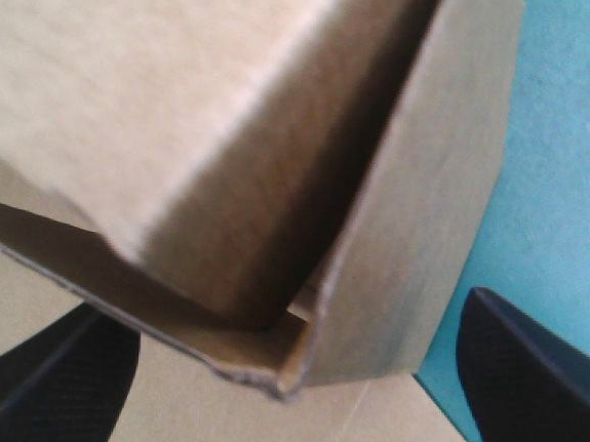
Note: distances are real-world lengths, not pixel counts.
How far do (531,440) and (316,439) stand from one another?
0.595 ft

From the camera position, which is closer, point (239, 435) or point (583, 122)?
point (583, 122)

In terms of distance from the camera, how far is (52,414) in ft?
0.280

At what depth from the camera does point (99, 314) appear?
10.2 centimetres

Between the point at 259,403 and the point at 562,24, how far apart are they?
9.39 inches

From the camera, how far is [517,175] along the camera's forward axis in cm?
23.7

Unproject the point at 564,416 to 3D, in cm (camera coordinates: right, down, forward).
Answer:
(4.2, 3.0, 8.1)

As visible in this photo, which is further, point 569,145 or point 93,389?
point 569,145

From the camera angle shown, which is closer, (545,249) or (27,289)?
(545,249)

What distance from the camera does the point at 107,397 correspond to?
107 mm

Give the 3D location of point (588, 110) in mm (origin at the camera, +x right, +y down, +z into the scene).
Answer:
(133, -50, 229)

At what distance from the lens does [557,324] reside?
22.7cm

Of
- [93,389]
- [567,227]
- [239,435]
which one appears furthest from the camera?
[239,435]

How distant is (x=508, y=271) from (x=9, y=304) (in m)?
0.303

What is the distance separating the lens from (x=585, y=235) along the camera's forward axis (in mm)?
226

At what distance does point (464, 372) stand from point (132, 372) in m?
0.077

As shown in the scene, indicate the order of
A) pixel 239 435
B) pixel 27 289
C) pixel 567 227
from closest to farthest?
pixel 567 227 < pixel 239 435 < pixel 27 289

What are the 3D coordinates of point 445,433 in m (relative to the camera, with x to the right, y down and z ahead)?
(0.068, 0.095, 0.238)

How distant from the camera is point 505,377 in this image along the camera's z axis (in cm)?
10.1

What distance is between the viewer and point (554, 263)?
230 mm

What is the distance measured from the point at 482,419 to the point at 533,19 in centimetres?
20.3

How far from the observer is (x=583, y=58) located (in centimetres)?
23.2

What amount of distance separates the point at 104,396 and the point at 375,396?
170 mm
